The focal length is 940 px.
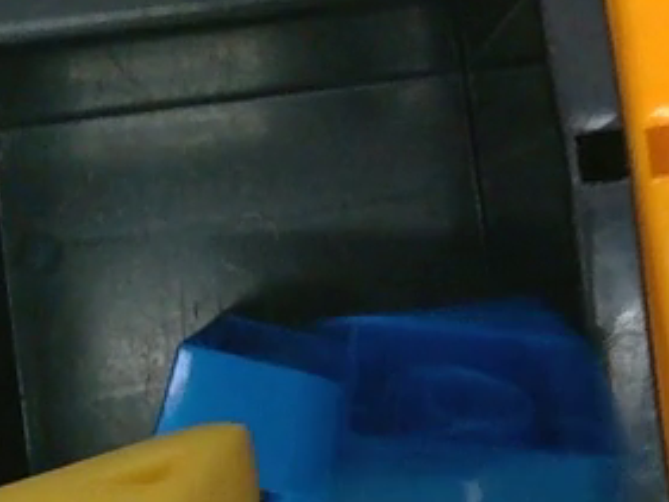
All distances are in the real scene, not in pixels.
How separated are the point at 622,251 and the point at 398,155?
0.082 metres

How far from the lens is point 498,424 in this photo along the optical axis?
141 mm

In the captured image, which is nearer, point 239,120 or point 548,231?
point 548,231

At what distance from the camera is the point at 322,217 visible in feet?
0.657

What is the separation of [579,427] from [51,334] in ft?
0.374

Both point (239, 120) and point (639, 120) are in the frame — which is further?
point (239, 120)

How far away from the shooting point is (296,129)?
199mm

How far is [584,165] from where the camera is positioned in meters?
0.123

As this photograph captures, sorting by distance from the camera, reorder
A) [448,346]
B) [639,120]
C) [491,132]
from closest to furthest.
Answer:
[639,120]
[448,346]
[491,132]

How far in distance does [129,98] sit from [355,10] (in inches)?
2.71

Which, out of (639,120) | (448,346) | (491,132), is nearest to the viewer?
(639,120)

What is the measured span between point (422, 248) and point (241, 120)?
4.7cm

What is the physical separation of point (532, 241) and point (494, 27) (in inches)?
1.45

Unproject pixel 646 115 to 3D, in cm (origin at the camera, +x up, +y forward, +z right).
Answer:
(1.8, 12.2, 4.2)

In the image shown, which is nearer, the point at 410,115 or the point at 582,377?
the point at 582,377

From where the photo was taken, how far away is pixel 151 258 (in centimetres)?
20.2

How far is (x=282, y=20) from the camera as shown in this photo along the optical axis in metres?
0.131

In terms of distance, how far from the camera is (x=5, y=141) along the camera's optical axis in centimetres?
20.1

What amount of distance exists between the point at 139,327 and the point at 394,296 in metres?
0.052

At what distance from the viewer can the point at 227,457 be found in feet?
0.293

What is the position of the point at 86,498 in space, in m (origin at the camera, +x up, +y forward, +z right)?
(-0.019, 0.081, -0.019)

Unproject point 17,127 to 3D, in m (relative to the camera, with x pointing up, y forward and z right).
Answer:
(0.026, 0.199, -0.064)

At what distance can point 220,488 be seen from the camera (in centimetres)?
8.7
